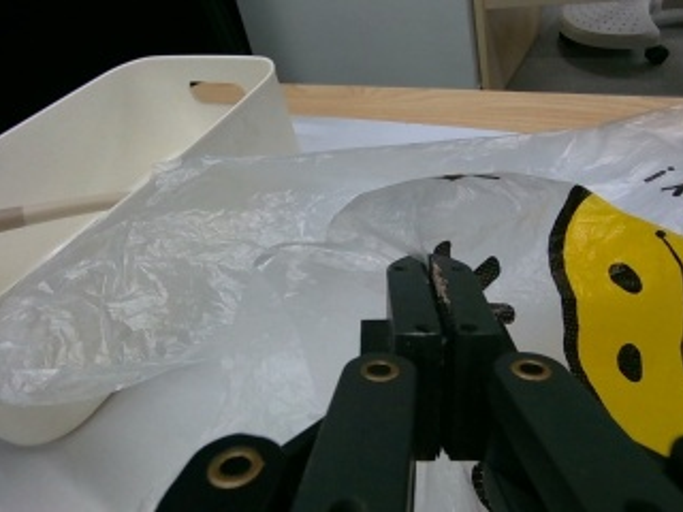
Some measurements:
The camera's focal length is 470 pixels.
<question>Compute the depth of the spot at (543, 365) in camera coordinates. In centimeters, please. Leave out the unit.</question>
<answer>6.7</answer>
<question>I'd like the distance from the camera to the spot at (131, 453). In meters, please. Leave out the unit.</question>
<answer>0.246</answer>
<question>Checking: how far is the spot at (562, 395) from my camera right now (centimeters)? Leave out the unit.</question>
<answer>6.0</answer>
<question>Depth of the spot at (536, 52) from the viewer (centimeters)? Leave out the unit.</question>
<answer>166.6</answer>
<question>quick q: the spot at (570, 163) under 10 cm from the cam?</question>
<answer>no</answer>
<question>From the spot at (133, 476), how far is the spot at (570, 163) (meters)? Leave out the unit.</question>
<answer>0.292</answer>
